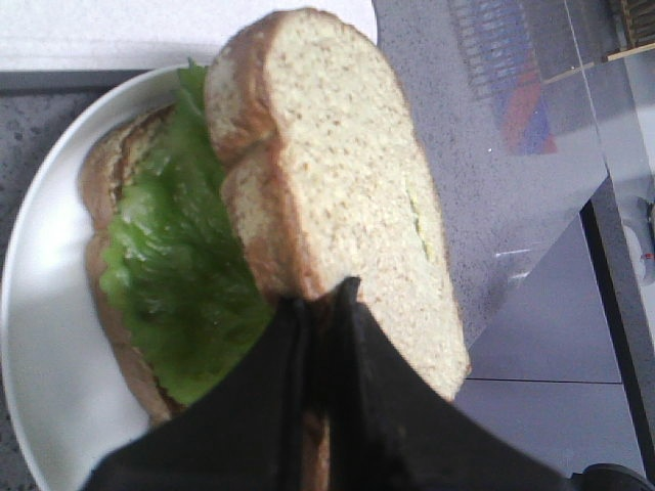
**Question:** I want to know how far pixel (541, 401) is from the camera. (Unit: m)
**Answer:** 1.048 meters

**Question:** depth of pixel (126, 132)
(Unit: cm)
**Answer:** 15.2 centimeters

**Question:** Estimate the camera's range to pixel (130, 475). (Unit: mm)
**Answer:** 51 millimeters

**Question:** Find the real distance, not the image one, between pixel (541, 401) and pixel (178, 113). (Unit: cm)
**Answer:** 109.7 centimeters

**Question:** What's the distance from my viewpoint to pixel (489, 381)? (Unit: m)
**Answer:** 1.104 meters

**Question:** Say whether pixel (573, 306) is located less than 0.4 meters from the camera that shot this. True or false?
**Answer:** false

